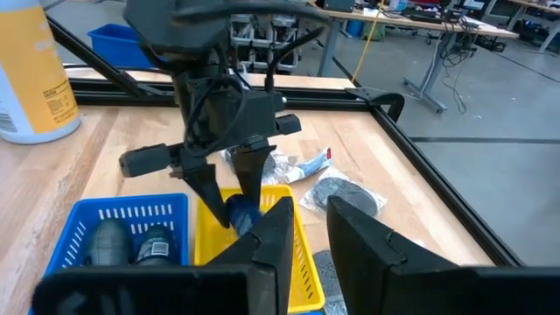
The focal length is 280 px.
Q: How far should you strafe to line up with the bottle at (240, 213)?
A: 51 millimetres left, approximately.
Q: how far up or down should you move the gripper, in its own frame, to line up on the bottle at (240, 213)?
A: I'd say 88 millimetres down.
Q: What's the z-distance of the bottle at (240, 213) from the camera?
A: Somewhere near 273 millimetres.
